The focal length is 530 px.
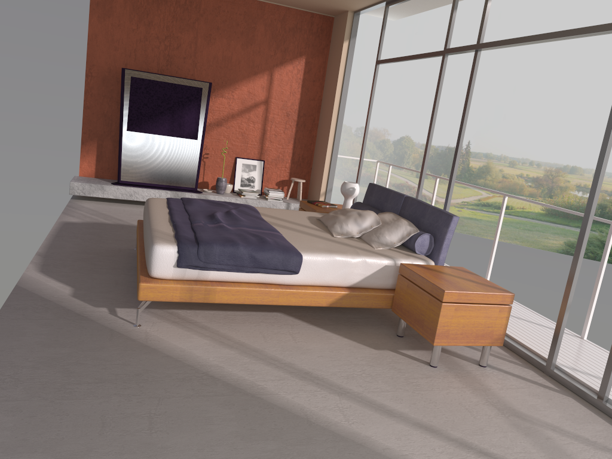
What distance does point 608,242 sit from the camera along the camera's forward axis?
4.27m

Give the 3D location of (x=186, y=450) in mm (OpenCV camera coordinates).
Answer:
(-531, 984, 2362)

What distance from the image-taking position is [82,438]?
2.34 m

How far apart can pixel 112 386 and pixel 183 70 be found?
5.90 meters

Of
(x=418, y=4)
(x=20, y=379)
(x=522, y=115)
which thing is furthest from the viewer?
(x=522, y=115)

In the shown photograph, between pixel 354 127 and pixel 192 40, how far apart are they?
59.3ft

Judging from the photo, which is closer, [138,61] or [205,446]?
[205,446]

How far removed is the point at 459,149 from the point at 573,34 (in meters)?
1.50

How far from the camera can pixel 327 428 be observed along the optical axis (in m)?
2.70

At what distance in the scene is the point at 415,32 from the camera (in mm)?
23586

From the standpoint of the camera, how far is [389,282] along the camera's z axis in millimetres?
4147

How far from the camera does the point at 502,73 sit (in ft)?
73.7

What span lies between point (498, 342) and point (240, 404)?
75.2 inches

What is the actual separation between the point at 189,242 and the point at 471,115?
21.7 meters

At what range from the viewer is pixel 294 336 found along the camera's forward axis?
379cm

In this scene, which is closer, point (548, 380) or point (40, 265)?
point (548, 380)

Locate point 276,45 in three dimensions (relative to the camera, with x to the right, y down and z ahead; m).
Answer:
(-0.45, -2.80, 8.04)

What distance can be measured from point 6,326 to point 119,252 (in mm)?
1925

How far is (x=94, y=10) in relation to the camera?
7.21m

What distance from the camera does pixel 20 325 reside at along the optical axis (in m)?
3.32

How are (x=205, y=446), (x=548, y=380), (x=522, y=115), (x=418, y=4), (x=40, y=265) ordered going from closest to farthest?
(x=205, y=446), (x=548, y=380), (x=40, y=265), (x=418, y=4), (x=522, y=115)

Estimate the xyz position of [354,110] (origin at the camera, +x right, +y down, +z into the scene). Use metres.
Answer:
(2.27, -5.64, 25.05)

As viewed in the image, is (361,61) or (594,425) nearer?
(594,425)
